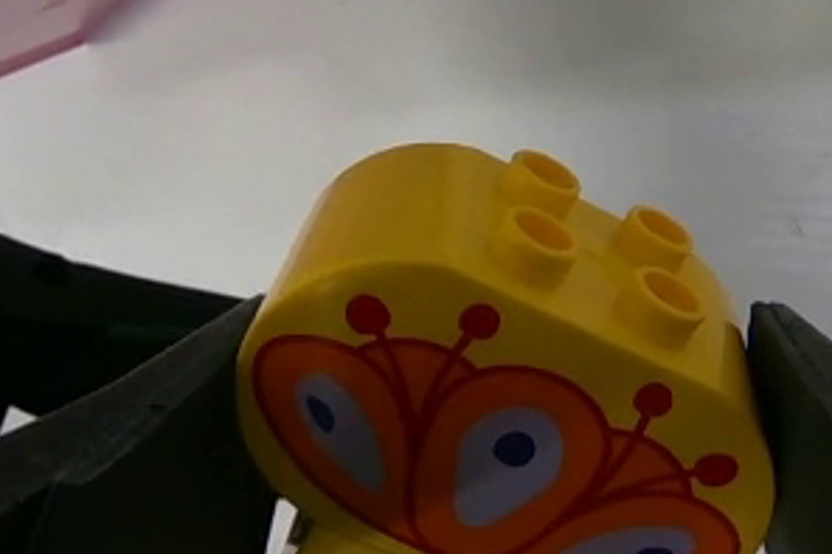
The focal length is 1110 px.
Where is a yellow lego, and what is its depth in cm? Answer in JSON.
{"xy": [496, 378], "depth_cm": 11.3}
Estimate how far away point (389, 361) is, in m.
0.113
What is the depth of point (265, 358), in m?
0.116
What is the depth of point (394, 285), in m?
0.109
